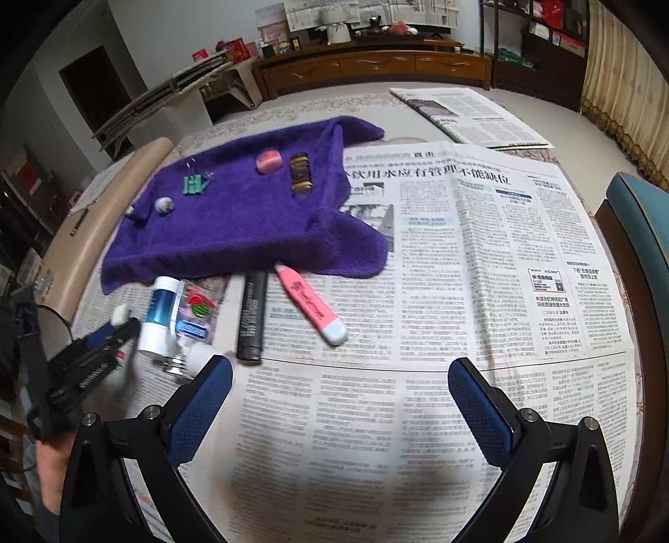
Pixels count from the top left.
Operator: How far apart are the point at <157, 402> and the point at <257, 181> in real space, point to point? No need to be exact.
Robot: I'd say 27 centimeters.
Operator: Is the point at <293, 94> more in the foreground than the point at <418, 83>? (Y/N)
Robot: N.
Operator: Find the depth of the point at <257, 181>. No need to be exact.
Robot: 29 centimeters from the camera.
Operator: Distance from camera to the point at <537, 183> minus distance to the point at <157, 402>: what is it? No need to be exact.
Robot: Close to 5 centimeters.
